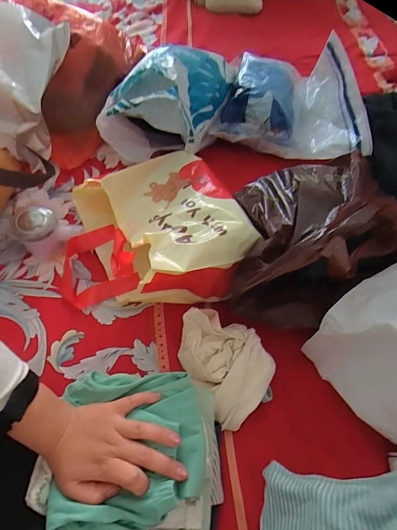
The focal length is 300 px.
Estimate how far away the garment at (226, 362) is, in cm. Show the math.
Opposite edges: (191, 307), (255, 409)
Real size: about 18.8 cm
Size in pixels = sqrt((255 - 191)^2 + (409 - 307)^2) = 120 px
Distance = focal length * real size / size in pixels = 300 * 18.8 / 120 = 47.0 cm
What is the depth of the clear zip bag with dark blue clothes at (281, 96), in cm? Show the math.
Opposite edges: (210, 128), (370, 128)
Real size: about 37.7 cm
Size in pixels = 370 - 210 = 160 px
Distance = focal length * real size / size in pixels = 300 * 37.7 / 160 = 70.7 cm
